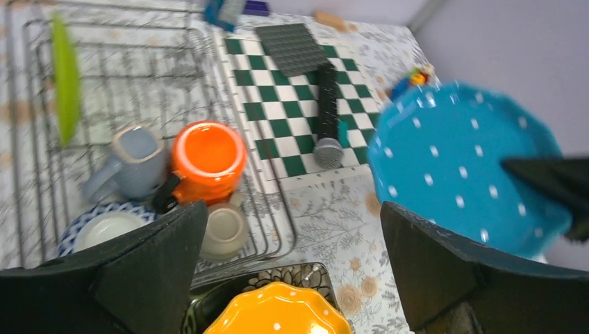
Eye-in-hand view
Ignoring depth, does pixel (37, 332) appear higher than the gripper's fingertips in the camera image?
No

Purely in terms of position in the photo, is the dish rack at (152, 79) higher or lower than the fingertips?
Higher

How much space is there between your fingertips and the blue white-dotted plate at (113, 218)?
Approximately 23.6 cm

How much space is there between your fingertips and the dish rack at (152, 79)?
Approximately 42.6 cm

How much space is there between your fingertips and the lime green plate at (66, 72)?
Approximately 29.3 cm

